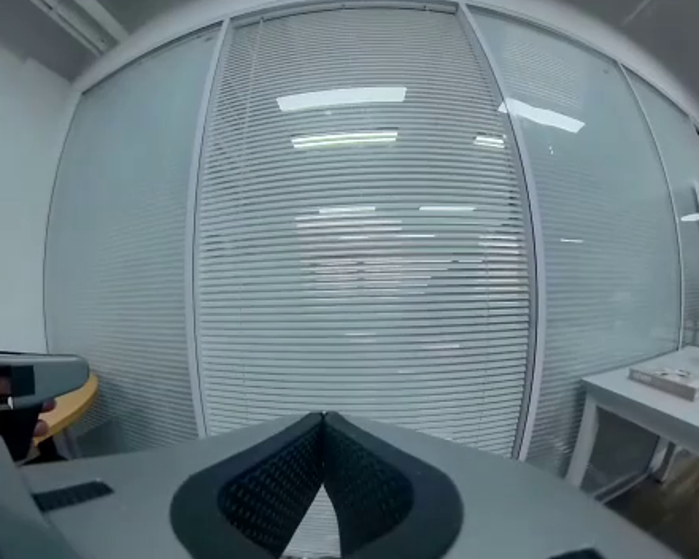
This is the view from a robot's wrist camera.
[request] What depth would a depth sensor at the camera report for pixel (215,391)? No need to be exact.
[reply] 60 centimeters
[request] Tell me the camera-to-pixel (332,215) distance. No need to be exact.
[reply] 61 centimeters
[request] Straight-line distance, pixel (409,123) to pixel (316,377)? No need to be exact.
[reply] 75 centimeters
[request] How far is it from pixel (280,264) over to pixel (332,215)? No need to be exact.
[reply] 19 centimeters
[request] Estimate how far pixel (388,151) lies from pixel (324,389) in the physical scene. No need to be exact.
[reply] 66 centimeters
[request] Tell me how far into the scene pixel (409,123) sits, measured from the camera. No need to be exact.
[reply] 62 centimeters
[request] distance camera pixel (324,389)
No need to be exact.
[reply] 59 centimeters
